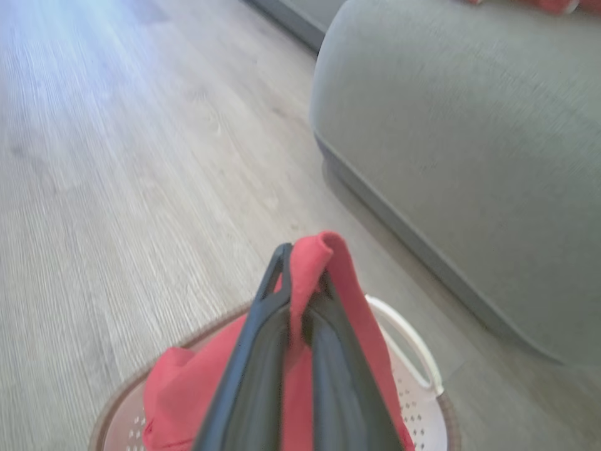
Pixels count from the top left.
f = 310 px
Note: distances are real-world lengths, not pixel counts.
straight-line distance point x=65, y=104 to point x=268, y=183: 54 centimeters
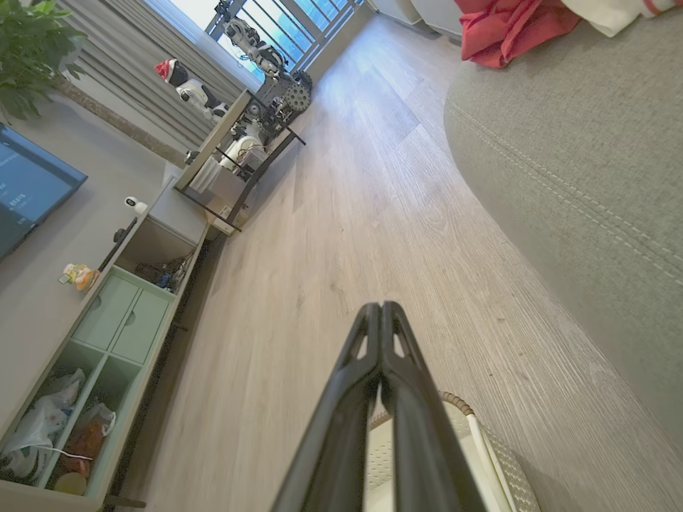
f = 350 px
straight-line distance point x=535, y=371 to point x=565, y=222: 37 centimeters
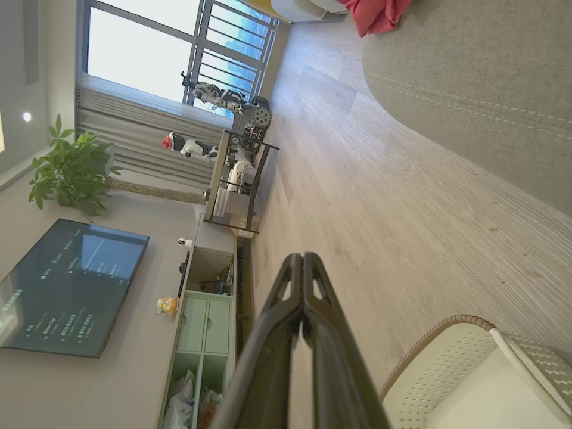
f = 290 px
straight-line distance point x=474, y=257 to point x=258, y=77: 362 centimeters
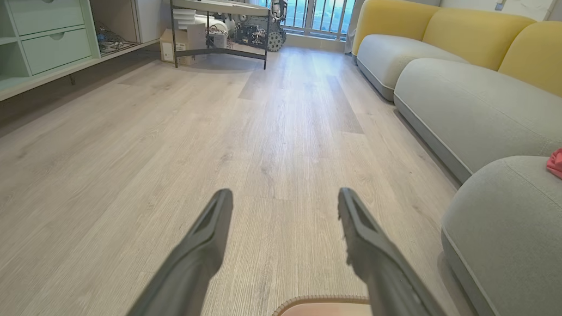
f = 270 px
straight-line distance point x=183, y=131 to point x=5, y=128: 73 centimeters
